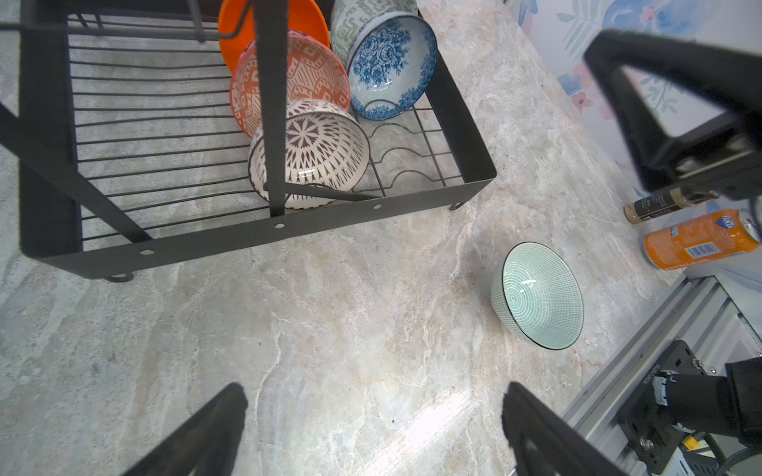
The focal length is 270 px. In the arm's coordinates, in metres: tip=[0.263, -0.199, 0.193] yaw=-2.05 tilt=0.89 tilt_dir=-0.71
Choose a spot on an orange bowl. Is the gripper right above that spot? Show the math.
Orange bowl: at (305, 17)
Spot straight below the gripper: (318, 374)
Offset right in the picture: about -0.048 m
Offset up in the picture: about 0.328 m
Picture right, in the arm's axes = (cos(yaw), sin(yaw)) = (cos(-2.05), sin(-2.05)) = (-0.461, -0.887)
Picture up, in the arm's axes = (-sin(yaw), cos(yaw)) = (0.887, -0.461)
Move = offset right * picture right + offset up * picture up = -0.048 * (-0.461, -0.887) + 0.328 * (0.887, -0.461) = (0.313, -0.109) m
New position = tip + move = (0.263, -0.199) + (0.313, -0.109) = (0.576, -0.308) m
Length of the move = sqrt(0.313^2 + (-0.109)^2) = 0.331 m
Lined up (within 0.02 m)? 0.331 >= 0.02, so no
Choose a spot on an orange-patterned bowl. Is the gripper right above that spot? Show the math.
Orange-patterned bowl: at (316, 75)
Spot straight below the gripper: (318, 374)
Offset right in the picture: about -0.032 m
Offset up in the picture: about 0.264 m
Picture right, in the arm's axes = (cos(yaw), sin(yaw)) = (cos(-2.05), sin(-2.05)) = (-0.461, -0.887)
Picture up, in the arm's axes = (-sin(yaw), cos(yaw)) = (0.887, -0.461)
Move = offset right * picture right + offset up * picture up = -0.032 * (-0.461, -0.887) + 0.264 * (0.887, -0.461) = (0.249, -0.093) m
New position = tip + move = (0.263, -0.199) + (0.249, -0.093) = (0.512, -0.292) m
Length of the move = sqrt(0.249^2 + (-0.093)^2) = 0.266 m
Lined up (within 0.02 m)? 0.266 >= 0.02, so no
